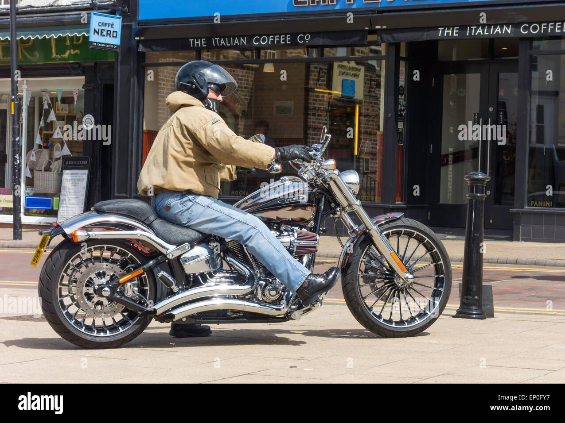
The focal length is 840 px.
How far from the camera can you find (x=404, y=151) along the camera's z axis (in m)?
15.9

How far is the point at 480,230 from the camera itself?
24.0 ft

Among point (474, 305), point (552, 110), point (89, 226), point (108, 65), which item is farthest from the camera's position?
point (108, 65)

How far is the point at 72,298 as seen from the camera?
555 centimetres

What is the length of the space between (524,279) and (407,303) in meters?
4.71

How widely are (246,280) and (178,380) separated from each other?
1.21 metres

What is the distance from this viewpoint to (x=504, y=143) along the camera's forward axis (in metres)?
16.1

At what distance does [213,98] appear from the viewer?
5.96 m

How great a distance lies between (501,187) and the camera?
634 inches

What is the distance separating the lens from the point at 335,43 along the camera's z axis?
51.4 ft

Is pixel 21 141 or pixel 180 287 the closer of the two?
pixel 180 287

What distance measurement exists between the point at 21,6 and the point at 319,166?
14704 millimetres

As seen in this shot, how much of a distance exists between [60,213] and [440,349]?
45.1ft

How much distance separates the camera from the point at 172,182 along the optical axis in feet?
18.4

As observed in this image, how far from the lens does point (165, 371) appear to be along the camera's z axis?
16.0 feet

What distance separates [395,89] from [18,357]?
1141 centimetres

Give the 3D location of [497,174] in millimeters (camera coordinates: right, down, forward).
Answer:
(4135, -719, 16117)

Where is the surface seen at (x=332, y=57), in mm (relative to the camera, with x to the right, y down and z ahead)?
(948, -2951, 16045)

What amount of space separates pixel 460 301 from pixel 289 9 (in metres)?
9.96

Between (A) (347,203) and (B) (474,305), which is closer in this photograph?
(A) (347,203)

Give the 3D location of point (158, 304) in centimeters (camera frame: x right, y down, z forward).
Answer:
(-82, 62, 558)
